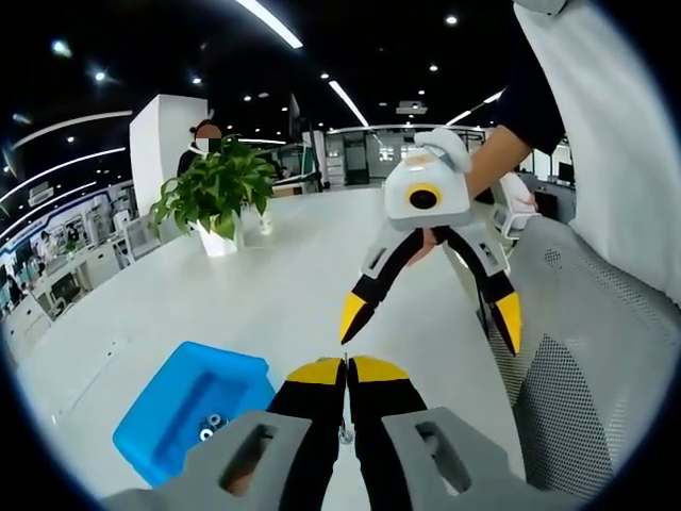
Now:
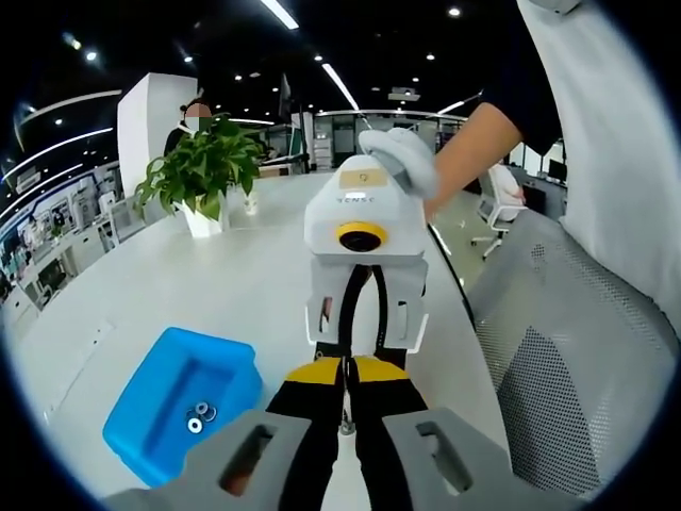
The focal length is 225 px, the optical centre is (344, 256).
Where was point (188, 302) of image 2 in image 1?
[204, 319]
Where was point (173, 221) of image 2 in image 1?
[189, 240]
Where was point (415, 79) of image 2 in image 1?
[421, 91]
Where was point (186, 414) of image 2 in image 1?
[199, 425]
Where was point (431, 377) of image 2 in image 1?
[445, 389]
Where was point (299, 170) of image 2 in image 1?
[313, 189]
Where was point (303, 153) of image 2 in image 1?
[316, 172]
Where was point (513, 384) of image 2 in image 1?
[530, 394]
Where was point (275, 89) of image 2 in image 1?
[284, 109]
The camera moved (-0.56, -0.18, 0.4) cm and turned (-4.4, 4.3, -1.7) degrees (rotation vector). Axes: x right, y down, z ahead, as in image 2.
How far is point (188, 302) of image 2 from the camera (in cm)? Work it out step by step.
In image 1: (204, 319)
Lens distortion: too large to triangulate
Estimated depth ≈ 30.5 cm
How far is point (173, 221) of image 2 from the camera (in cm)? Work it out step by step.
In image 1: (189, 240)
Lens distortion: too large to triangulate
Estimated depth ≈ 77.6 cm
